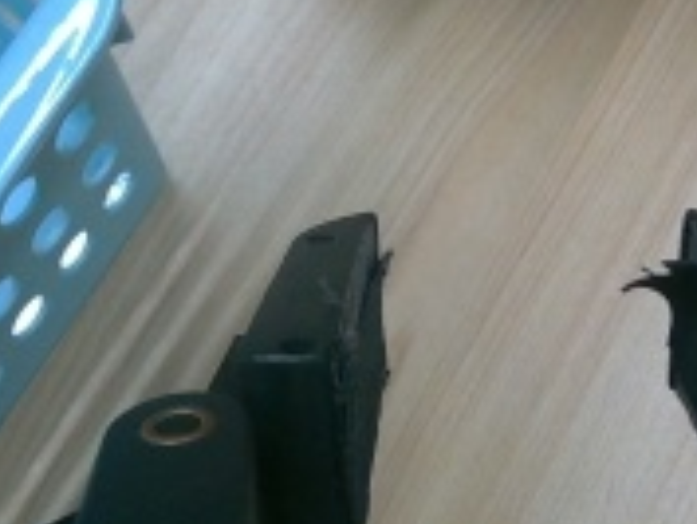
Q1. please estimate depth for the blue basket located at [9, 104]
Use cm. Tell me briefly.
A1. The z-distance from the camera to the blue basket located at [9, 104] is 11.8 centimeters.

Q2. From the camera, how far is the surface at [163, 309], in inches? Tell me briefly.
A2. The camera is separated from the surface at [163, 309] by 7.6 inches.

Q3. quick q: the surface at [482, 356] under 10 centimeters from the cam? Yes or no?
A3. No.

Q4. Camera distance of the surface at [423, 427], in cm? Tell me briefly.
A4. From the viewpoint of this photo, the surface at [423, 427] is 18.3 centimeters away.

